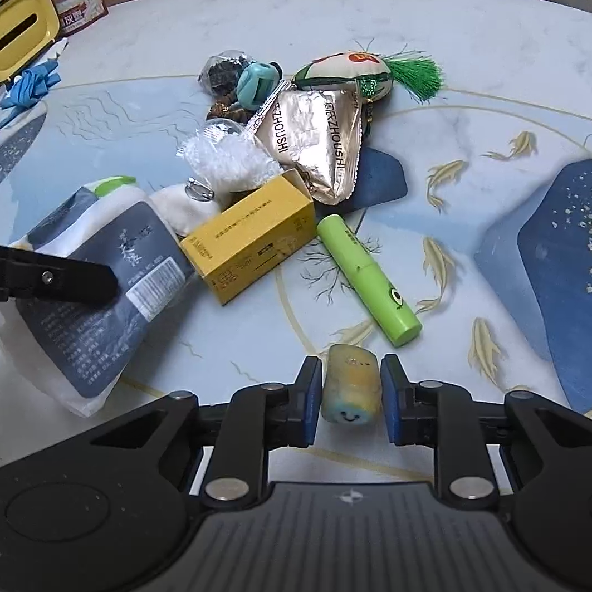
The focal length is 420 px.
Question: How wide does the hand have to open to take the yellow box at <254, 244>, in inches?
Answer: 1.6 in

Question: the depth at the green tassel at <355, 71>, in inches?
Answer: 10.4 in

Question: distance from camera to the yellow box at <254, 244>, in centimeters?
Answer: 20.9 cm

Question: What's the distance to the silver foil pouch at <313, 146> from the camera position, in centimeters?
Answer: 24.8 cm

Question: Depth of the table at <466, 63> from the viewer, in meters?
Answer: 0.346 m

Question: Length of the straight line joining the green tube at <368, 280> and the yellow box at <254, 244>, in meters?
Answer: 0.061 m

